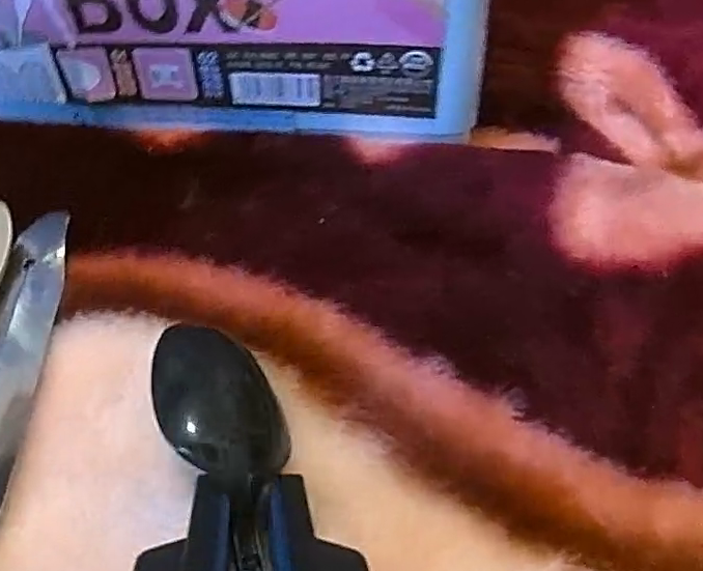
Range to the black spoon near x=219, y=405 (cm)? Approximately 11.6 centimeters.
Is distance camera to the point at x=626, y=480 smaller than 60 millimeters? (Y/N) N
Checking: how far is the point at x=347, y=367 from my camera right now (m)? 0.139 meters.
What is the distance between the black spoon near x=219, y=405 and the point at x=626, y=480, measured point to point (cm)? About 8.6 centimeters, straight-line.
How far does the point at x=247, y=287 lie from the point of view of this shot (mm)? 152 millimeters from the camera.
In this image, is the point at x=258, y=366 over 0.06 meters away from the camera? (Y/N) Y
